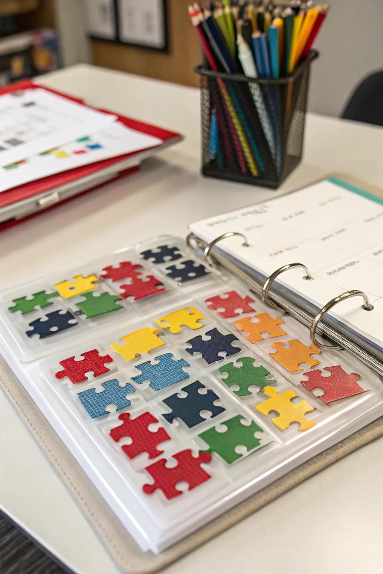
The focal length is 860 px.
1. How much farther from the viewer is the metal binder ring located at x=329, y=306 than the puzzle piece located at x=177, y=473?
~74 mm
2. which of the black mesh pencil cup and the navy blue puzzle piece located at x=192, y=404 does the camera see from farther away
the black mesh pencil cup
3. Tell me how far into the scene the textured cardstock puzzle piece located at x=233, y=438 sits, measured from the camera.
~459 mm
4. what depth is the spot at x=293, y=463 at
~458 mm
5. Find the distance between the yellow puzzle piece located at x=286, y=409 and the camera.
~476 mm
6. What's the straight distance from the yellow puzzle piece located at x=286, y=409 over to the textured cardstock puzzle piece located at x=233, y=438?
~37 mm
